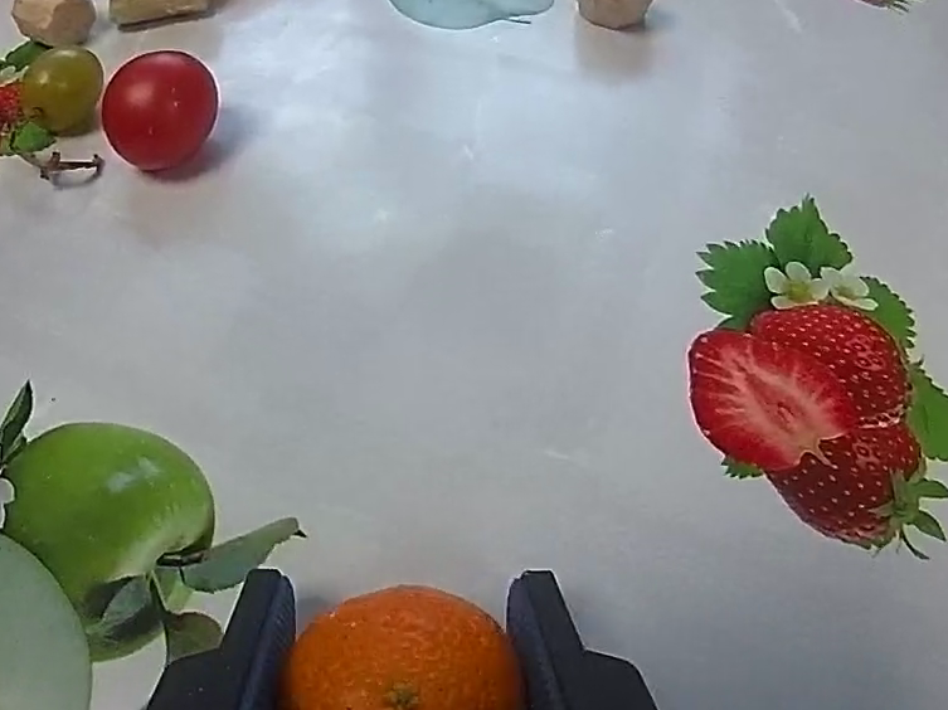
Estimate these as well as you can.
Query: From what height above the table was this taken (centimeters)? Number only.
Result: 13.2
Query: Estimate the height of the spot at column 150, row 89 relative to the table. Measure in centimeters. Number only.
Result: 2.4
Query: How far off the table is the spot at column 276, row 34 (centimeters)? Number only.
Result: 0.0
